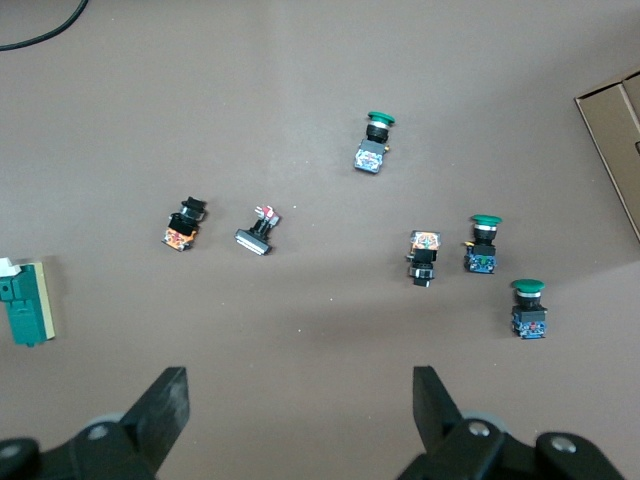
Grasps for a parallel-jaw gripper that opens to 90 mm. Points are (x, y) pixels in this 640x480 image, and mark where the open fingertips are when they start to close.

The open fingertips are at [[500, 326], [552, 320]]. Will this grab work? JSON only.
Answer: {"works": true}

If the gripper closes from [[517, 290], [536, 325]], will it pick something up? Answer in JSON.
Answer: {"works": false, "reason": "too_narrow"}

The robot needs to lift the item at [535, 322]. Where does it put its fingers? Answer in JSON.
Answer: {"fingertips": [[496, 318], [557, 312]]}

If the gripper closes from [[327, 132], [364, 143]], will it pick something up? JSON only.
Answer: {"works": false, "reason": "finger_hits_object"}

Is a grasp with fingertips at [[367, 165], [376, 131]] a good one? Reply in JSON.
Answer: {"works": false, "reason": "too_narrow"}

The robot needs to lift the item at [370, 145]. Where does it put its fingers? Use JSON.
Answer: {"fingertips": [[355, 139], [392, 149]]}

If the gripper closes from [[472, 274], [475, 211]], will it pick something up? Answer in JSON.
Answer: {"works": true}

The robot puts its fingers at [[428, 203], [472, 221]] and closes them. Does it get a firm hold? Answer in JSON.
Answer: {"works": false, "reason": "finger_hits_object"}

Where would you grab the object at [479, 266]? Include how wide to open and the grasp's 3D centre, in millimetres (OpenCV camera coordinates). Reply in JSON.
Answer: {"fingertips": [[457, 242], [498, 245]], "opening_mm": 57, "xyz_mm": [219, 3, 543]}

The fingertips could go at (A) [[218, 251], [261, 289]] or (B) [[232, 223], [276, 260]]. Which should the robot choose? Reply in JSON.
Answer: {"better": "B", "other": "misses"}

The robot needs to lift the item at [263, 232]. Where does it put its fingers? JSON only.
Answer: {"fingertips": [[227, 235], [284, 246]]}

